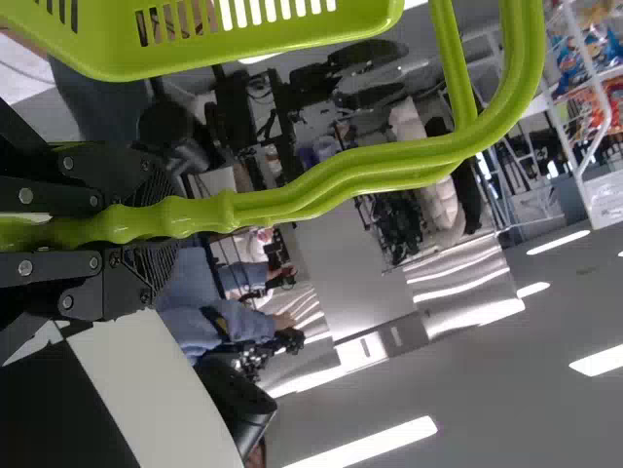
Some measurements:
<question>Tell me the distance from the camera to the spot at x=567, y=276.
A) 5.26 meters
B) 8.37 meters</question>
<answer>A</answer>
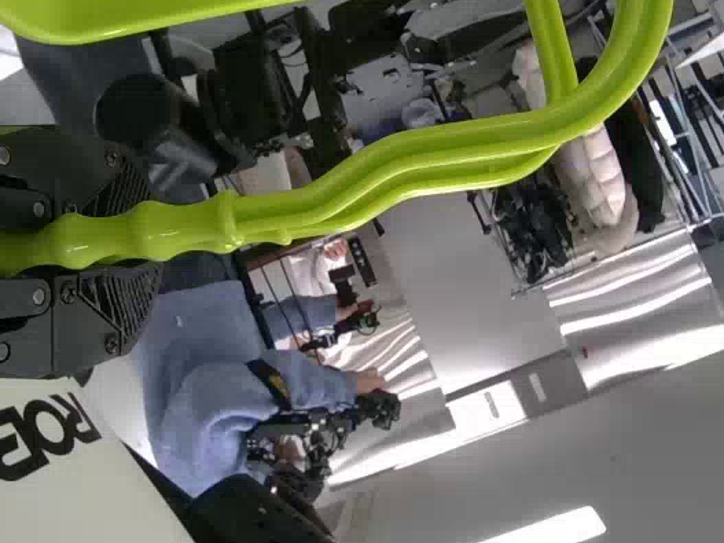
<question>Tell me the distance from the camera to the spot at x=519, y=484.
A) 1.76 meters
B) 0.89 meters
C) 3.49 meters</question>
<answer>C</answer>
